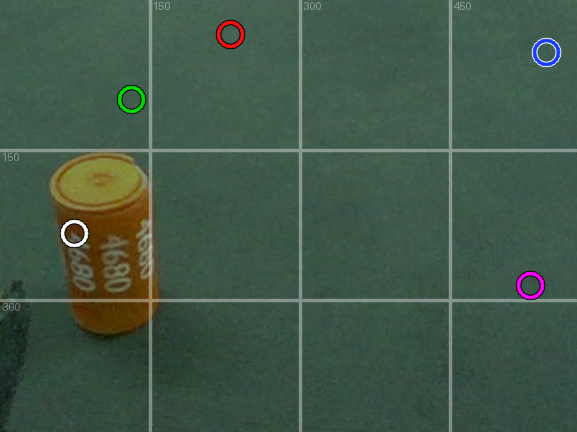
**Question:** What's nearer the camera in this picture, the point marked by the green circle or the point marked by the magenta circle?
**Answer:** point marked by the magenta circle

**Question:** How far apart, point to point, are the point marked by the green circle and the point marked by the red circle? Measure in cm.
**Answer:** 15.0

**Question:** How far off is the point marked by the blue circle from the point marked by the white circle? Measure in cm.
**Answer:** 50.7

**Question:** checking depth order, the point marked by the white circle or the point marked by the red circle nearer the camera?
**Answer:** point marked by the white circle

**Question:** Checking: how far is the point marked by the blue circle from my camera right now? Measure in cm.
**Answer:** 71.2

